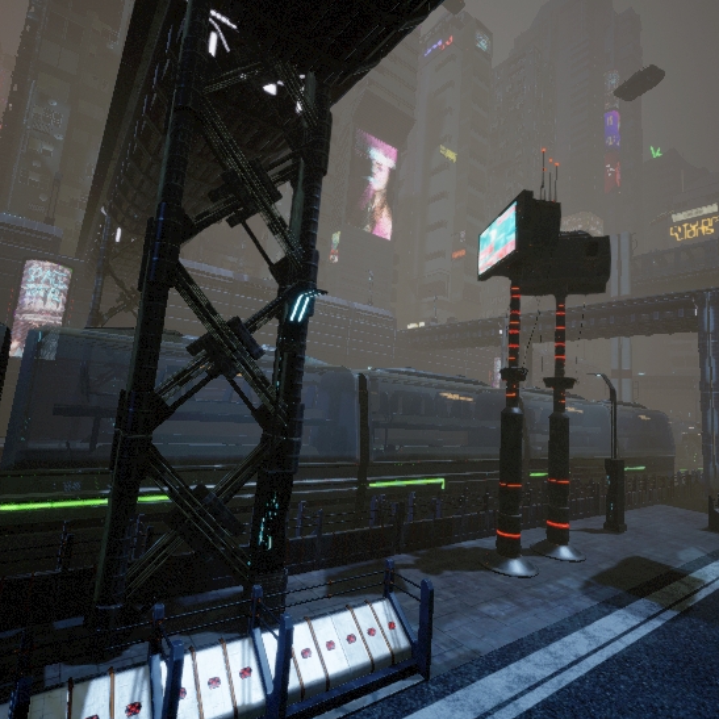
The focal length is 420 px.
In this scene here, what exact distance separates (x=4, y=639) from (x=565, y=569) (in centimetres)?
1153

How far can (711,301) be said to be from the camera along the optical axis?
24906 millimetres

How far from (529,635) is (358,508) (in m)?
5.81

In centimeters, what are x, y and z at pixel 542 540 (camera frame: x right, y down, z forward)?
(537, 529, 1258)

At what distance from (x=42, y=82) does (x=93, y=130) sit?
16.2ft

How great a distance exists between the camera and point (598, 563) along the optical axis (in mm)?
11727

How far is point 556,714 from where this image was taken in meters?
5.68

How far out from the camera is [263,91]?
28.3 feet

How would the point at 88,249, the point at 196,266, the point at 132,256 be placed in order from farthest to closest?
the point at 196,266 > the point at 88,249 > the point at 132,256

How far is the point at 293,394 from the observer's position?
26.0 feet

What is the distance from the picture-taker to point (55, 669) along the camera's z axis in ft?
18.9

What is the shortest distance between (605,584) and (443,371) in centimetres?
4002

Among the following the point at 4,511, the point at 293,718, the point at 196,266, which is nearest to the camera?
the point at 293,718

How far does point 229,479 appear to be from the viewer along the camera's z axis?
7.91 metres

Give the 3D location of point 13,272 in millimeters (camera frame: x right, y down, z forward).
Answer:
(-21922, -5555, 26512)

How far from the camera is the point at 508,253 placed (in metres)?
10.9

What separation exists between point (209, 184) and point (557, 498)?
14.0 meters

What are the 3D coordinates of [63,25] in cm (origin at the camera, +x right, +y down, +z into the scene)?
(-2727, -3086, 3754)

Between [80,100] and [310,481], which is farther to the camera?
[80,100]

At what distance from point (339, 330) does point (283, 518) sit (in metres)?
34.1

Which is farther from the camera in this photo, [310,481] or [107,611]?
[310,481]

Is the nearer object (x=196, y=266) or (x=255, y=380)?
(x=255, y=380)

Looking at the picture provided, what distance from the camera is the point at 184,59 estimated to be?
685 centimetres
